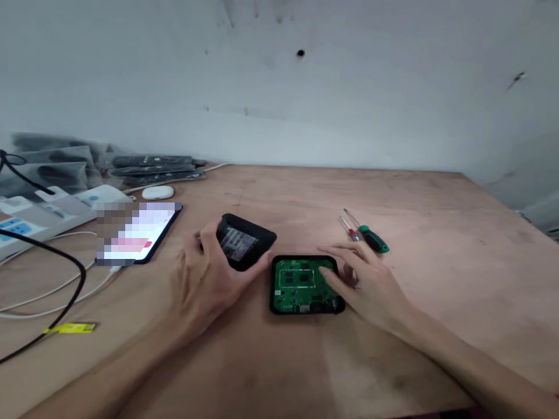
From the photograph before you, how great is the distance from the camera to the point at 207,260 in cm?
24.2

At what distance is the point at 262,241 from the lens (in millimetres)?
298

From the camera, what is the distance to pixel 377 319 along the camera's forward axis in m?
0.212

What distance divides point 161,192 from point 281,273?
0.342m

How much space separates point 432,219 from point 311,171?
13.99 inches

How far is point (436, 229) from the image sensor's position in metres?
0.389

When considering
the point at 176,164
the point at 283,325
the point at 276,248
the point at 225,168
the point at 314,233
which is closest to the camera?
the point at 283,325

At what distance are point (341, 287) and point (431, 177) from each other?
1.906 feet

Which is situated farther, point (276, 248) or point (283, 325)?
point (276, 248)

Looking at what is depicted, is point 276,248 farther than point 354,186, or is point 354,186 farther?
point 354,186

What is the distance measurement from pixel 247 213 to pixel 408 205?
40.6cm

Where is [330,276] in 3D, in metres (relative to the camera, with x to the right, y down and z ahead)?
(0.075, 0.130, 0.261)

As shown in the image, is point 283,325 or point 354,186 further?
point 354,186

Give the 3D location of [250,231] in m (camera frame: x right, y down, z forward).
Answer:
(-0.046, 0.048, 0.304)

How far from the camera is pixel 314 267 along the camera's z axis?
31.3 cm

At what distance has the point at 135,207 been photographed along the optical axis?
0.465 meters

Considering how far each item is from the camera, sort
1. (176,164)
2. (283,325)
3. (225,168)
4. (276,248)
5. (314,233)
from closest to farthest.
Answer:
1. (283,325)
2. (276,248)
3. (314,233)
4. (176,164)
5. (225,168)

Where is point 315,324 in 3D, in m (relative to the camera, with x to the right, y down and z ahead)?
(0.052, 0.214, 0.253)

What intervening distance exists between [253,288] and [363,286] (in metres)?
0.163

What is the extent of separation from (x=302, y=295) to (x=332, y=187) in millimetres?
345

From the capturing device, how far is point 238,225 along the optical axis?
309 mm

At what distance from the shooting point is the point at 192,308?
0.226 m

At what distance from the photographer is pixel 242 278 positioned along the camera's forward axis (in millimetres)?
258
